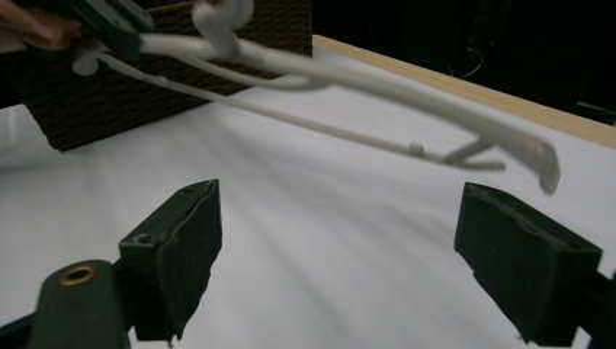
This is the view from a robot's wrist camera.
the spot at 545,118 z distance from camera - 0.405 m
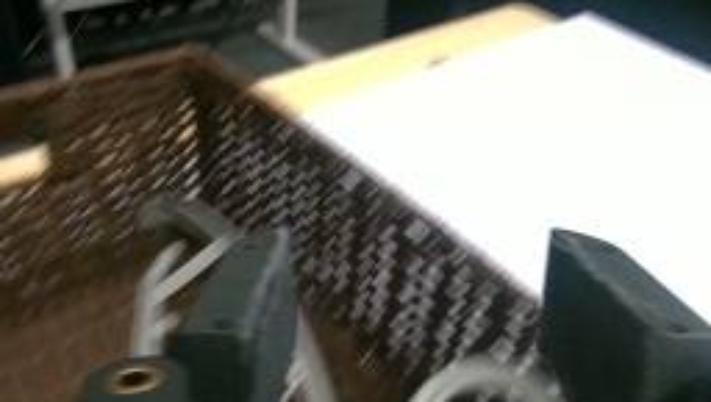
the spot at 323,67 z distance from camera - 0.656 m
